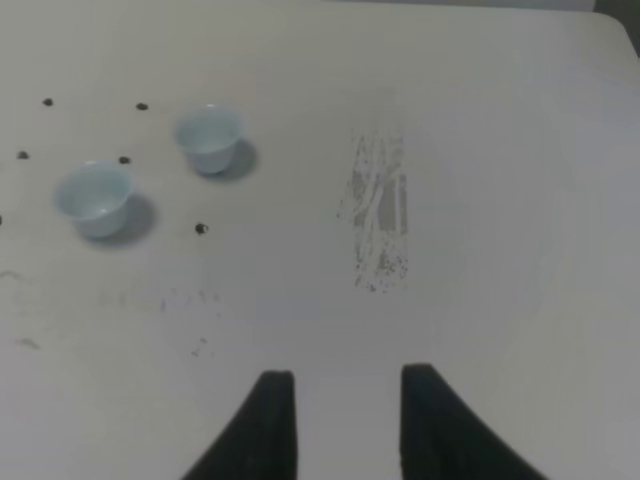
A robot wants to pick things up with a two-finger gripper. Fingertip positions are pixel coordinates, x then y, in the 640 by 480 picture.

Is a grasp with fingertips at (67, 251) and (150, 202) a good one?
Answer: Yes

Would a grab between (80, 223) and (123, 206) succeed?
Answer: No

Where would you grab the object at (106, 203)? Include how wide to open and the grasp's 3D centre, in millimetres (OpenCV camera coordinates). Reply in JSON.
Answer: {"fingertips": [[47, 232], [153, 198]], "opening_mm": 79, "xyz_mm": [-163, -22, 457]}

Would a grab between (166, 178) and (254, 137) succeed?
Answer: Yes

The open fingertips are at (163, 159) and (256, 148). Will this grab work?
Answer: Yes

